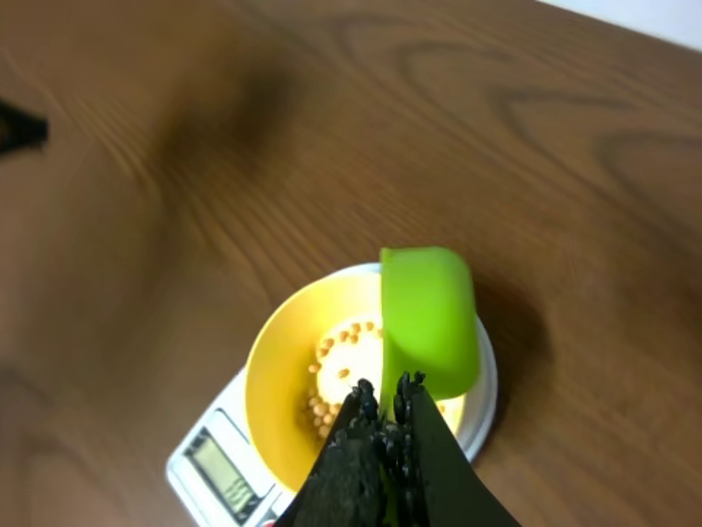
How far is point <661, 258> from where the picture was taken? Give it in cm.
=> Around 29.3 cm.
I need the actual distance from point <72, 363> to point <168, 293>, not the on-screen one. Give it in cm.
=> Around 10.4 cm.
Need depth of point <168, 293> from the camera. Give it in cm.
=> Around 41.4 cm.
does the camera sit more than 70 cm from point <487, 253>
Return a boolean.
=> False
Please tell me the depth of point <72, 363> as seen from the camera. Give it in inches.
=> Around 16.5 in.
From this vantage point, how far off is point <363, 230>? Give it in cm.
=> Around 37.4 cm.
